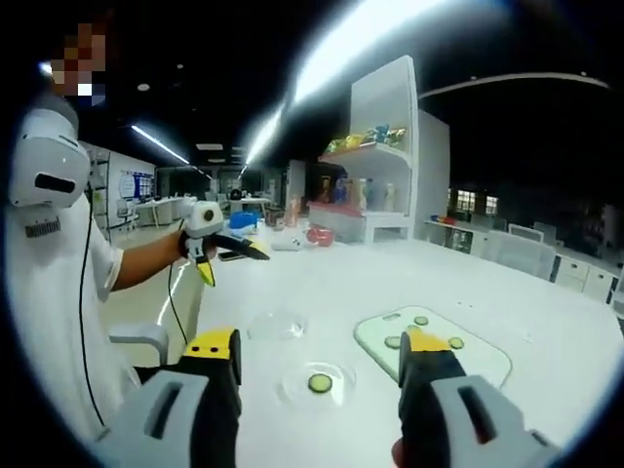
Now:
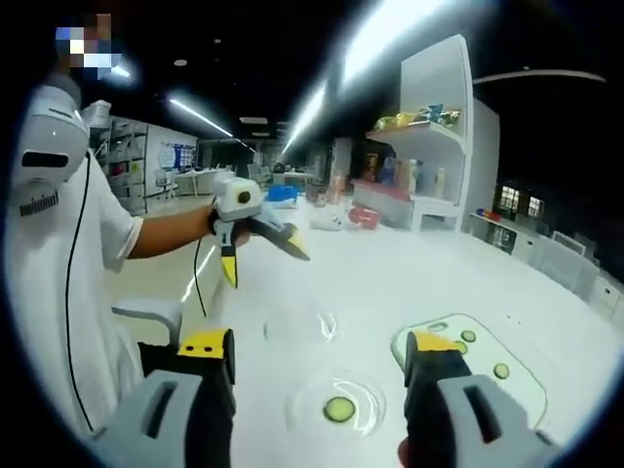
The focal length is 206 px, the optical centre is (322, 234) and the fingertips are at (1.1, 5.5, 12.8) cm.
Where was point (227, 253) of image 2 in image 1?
[202, 260]
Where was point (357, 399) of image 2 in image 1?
[331, 374]
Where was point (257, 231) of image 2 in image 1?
[222, 245]
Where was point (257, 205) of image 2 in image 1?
[220, 222]
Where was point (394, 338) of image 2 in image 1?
[355, 328]
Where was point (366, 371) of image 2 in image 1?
[335, 354]
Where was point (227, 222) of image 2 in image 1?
[197, 239]
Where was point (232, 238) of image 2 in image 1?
[203, 251]
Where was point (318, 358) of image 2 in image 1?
[294, 348]
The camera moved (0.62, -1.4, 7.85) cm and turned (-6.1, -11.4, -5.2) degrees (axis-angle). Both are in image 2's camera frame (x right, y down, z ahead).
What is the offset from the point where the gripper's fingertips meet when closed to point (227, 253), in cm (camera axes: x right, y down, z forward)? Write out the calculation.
In image 1: (202, 260)
Lens distortion: too large to triangulate
Depth by eye ≈ 27.3 cm
Right of the camera ≈ -13.6 cm
Down from the camera ≈ 2.7 cm
Offset = (right, down, depth) - fingertips = (-13.6, 2.7, 27.3) - (1.1, 5.5, 12.8) = (-14.7, -2.8, 14.5) cm
If I closed now, would that point be between the fingertips? no
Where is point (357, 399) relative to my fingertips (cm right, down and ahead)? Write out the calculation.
In image 1: (331, 374)
Lens distortion: too large to triangulate
Depth by eye ≈ 17.5 cm
Right of the camera ≈ 3.9 cm
Down from the camera ≈ 18.7 cm
Offset = (right, down, depth) - fingertips = (3.9, 18.7, 17.5) - (1.1, 5.5, 12.8) = (2.8, 13.2, 4.7) cm
If I closed now, would that point be between the fingertips? no
